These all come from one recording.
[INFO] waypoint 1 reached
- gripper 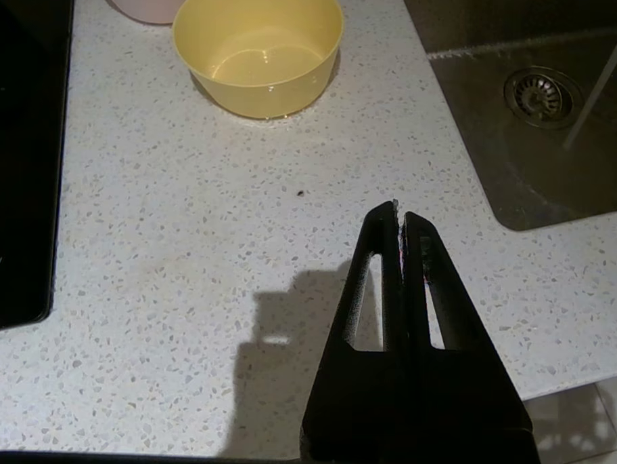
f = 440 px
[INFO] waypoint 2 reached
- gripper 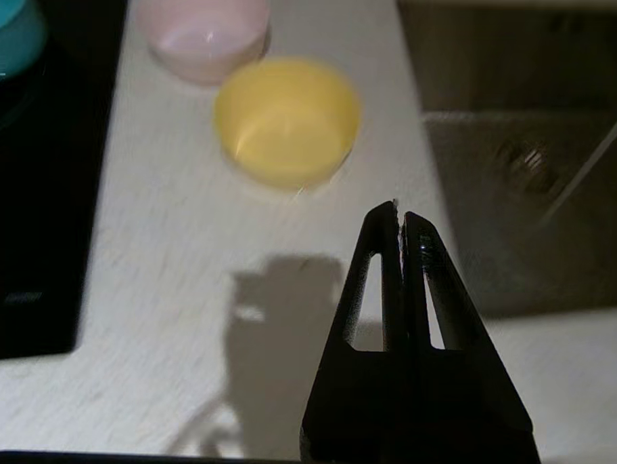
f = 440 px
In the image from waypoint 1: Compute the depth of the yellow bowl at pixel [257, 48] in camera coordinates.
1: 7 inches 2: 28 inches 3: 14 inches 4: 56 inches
3
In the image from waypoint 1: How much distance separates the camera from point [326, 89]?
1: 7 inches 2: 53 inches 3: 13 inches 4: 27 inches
3
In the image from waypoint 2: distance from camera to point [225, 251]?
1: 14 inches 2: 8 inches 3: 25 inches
1
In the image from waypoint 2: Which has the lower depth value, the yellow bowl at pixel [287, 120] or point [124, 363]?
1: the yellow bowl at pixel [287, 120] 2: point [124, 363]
2
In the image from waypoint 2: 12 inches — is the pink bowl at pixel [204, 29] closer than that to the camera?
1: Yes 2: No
2
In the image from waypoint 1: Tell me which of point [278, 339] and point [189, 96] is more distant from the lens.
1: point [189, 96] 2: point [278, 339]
1
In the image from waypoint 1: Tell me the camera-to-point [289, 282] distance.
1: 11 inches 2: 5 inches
1
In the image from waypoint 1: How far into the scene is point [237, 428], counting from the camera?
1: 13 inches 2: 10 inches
2
